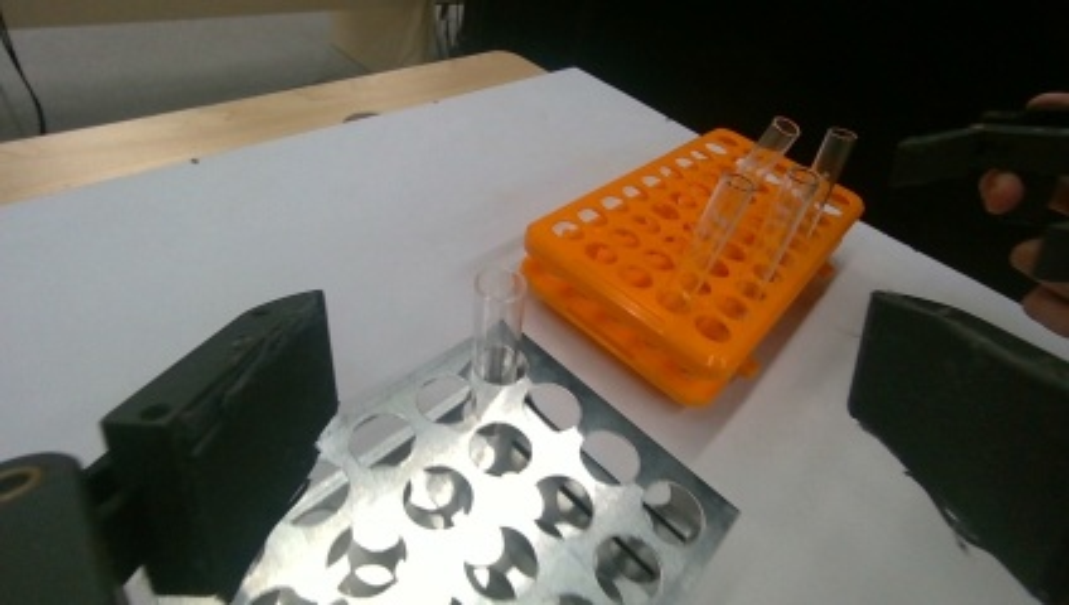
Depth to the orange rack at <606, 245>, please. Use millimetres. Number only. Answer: 287
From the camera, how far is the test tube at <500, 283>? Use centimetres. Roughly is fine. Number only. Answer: 16
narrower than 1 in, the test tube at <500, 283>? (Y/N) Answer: Y
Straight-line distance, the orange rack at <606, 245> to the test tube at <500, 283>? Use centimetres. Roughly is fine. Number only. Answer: 14
